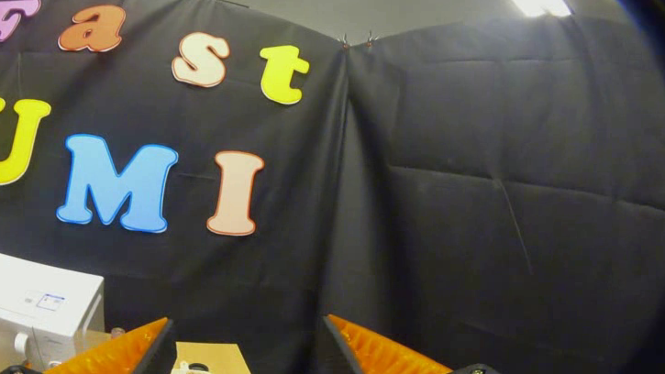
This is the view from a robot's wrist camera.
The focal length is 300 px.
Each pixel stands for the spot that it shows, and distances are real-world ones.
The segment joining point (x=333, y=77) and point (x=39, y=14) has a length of 115.2 centimetres.
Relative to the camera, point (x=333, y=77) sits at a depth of 113.0 centimetres.
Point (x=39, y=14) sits 42.1 centimetres from the camera.
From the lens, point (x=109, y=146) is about 65.1 centimetres away.
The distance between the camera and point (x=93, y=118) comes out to 61.2 centimetres.
